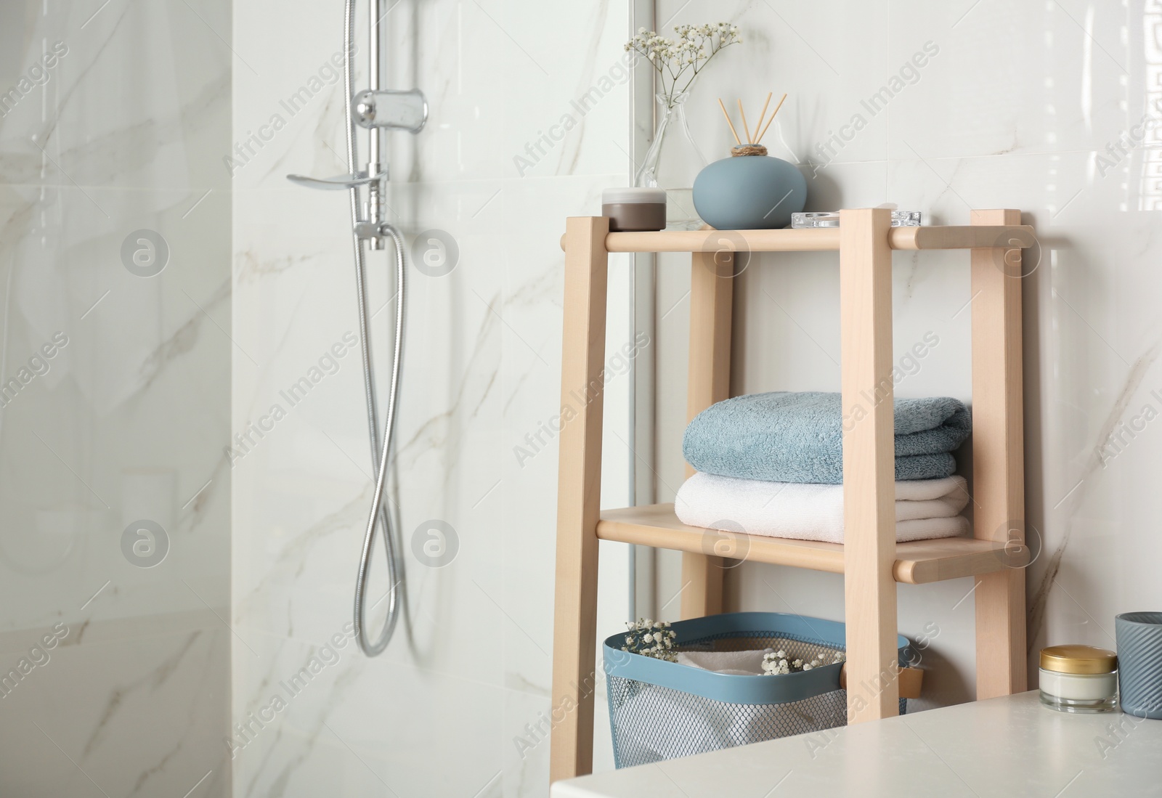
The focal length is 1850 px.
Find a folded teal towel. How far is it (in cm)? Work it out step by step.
Position in the image: (817, 438)
Opposite edges: (683, 441), (968, 433)
Span in the image = sqrt((968 - 683)^2 + (441 - 433)^2) = 285 px
Physical span: about 28.5 cm
Depth = focal length * physical span / span in the image = 1850 * 28.5 / 285 = 185.0 cm
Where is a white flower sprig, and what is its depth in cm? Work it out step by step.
Position in the image: (683, 51)
Opposite edges: (627, 51), (738, 35)
Span in the image = sqrt((738 - 627)^2 + (51 - 35)^2) = 112 px
Physical span: about 12.7 cm
Depth = focal length * physical span / span in the image = 1850 * 12.7 / 112 = 209.8 cm
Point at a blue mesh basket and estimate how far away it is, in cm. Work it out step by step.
Position in the image: (725, 698)
Opposite edges: (609, 712), (909, 652)
Span in the image = sqrt((909 - 609)^2 + (712 - 652)^2) = 306 px
Physical span: about 31.1 cm
Depth = focal length * physical span / span in the image = 1850 * 31.1 / 306 = 188.0 cm
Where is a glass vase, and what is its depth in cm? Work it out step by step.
Position in the image: (673, 163)
Opposite edges: (668, 94), (677, 229)
Span in the image = sqrt((677 - 668)^2 + (229 - 94)^2) = 135 px
Physical span: about 15.5 cm
Depth = focal length * physical span / span in the image = 1850 * 15.5 / 135 = 212.4 cm
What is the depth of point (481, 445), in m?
2.29
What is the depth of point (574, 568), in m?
1.98
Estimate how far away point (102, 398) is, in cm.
241.0
